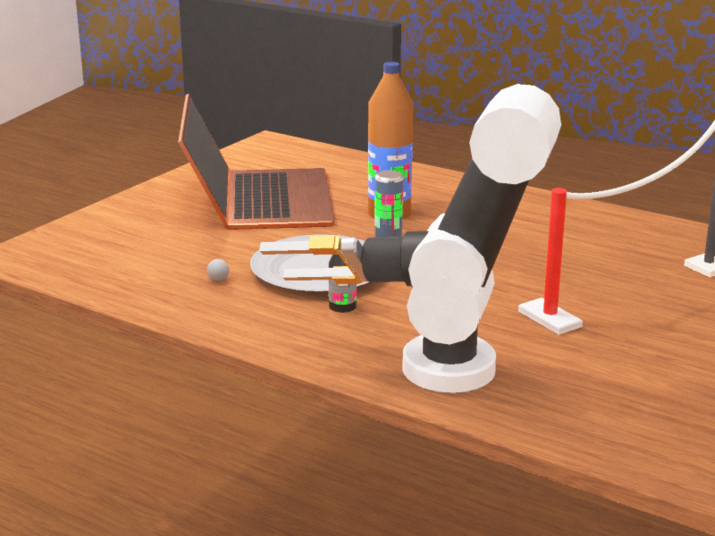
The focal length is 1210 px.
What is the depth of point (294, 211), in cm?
244.3
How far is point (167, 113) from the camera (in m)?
5.736
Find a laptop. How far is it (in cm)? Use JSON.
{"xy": [254, 188], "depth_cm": 256.2}
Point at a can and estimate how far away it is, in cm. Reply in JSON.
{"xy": [389, 204], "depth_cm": 228.3}
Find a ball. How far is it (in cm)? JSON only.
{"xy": [217, 270], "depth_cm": 214.0}
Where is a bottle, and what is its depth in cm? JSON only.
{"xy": [391, 134], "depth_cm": 235.2}
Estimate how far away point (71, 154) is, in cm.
520.1
